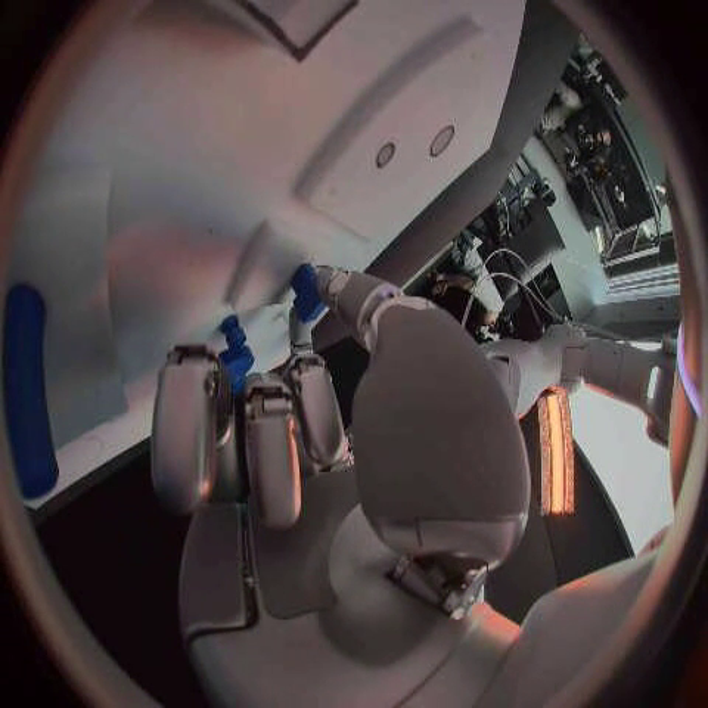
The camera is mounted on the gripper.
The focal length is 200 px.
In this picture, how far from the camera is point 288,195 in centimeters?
7.9
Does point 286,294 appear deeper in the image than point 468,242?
No.
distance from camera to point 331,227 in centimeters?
12.1
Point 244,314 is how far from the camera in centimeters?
13.8
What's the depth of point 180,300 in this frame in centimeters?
7.8
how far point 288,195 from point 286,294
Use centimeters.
7.1
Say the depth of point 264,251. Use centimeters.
9.4
